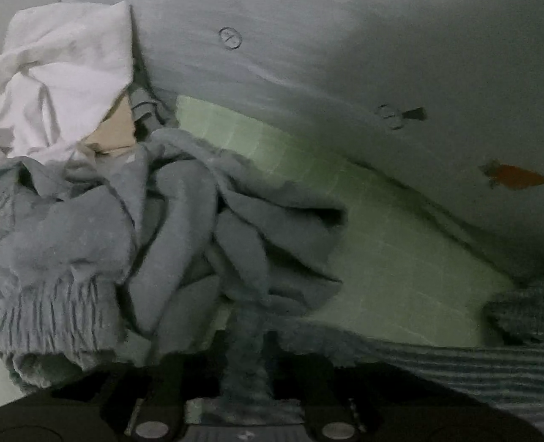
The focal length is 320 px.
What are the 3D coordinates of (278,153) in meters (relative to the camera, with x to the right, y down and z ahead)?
(0.009, -0.086, 0.393)

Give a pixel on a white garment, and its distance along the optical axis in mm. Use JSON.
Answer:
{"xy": [30, 105], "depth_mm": 315}

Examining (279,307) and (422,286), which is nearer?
(279,307)

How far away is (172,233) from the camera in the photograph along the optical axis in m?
0.214

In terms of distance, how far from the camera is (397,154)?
0.314m

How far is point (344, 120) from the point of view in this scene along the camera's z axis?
31.9 cm

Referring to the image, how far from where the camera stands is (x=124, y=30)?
0.329m

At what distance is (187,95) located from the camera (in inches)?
15.97

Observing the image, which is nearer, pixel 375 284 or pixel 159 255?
pixel 159 255

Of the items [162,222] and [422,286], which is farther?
[422,286]

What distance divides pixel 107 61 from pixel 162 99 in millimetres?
105

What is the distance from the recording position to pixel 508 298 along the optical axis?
246 millimetres

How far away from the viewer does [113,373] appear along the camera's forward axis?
0.076 meters

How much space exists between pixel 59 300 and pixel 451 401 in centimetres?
19.2

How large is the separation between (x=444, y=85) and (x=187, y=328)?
289mm

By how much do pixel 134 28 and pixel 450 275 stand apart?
496mm

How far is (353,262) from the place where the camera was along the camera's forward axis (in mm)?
294

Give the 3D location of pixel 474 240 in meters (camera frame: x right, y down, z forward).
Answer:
(0.249, 0.014, 0.331)

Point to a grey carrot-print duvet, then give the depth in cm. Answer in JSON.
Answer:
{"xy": [373, 41], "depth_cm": 24.0}
